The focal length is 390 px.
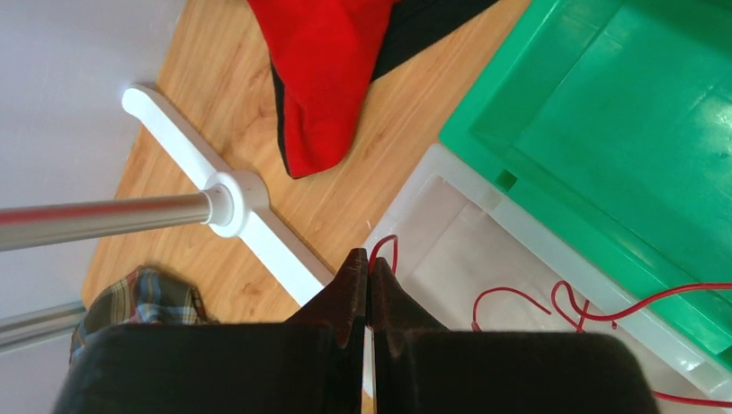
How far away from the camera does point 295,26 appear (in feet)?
0.81

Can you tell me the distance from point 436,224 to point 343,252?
0.299 feet

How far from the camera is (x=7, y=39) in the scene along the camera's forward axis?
31.2 centimetres

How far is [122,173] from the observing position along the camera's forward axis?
46.6 centimetres

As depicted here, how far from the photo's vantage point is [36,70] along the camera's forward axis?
0.34 metres

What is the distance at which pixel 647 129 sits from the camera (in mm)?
184

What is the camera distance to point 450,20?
0.23m

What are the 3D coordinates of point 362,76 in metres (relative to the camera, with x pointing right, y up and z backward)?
(-0.002, 0.083, -0.250)

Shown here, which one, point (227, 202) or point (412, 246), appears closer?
point (412, 246)

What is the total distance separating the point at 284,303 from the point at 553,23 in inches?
10.98

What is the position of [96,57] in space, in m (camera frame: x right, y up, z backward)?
(-0.249, 0.138, -0.362)

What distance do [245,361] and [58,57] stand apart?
1.403ft

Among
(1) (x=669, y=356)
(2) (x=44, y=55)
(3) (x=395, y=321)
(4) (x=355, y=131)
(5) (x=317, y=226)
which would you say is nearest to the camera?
(3) (x=395, y=321)

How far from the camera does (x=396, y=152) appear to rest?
0.862ft

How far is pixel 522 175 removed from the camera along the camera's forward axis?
0.14m

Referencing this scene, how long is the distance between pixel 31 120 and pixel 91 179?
0.10 m

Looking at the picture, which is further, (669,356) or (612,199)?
(612,199)
